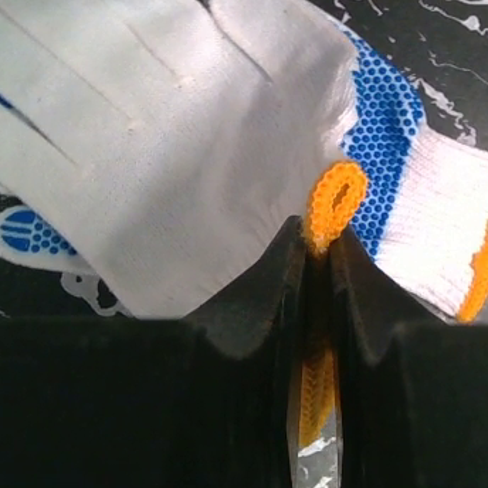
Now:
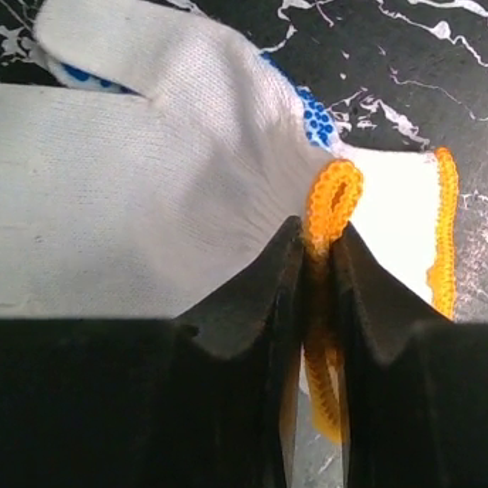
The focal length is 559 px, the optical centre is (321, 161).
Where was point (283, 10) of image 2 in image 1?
[339, 0]
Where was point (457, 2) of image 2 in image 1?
[484, 0]
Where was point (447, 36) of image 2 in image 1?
[477, 28]
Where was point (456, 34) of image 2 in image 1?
[484, 27]
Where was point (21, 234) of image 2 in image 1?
[109, 178]
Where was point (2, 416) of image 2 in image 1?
on the gripper
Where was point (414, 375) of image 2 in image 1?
on the gripper
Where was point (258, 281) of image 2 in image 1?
on the gripper
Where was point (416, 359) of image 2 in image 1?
on the gripper
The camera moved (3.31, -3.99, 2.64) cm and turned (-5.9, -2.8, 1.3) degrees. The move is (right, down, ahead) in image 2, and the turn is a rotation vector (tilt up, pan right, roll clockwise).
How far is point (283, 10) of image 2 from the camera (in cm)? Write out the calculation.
In image 1: (339, 0)
Lens distortion: small
With the camera's turn undone = (339, 0) rotated by (5.9, 2.8, -1.3) degrees = (363, -66)
Parallax in x = 363 − 283 = 80 px
Pixels from centre = 363 − 321 = 42 px
Depth = (focal length × move right − pixels from centre × move ahead) / parallax = (559 × 3.31 − 42 × 2.64) / 80 = (1850.29 − 110.88) / 80 = 1739.41 / 80 = 21.7 cm
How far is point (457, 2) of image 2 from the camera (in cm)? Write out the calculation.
In image 1: (484, 0)
Lens distortion: small
With the camera's turn undone = (484, 0) rotated by (5.9, 2.8, -1.3) degrees = (516, -72)
Parallax in y = -72 − 2 = -74 px
Pixels from centre = -72 − 161 = -233 px
Depth = (focal length × move down − pixels from centre × move ahead) / parallax = (559 × (-3.99) − (-233) × 2.64) / (-74) = (-2230.41 − (-615.12)) / (-74) = -1615.29 / (-74) = 21.8 cm
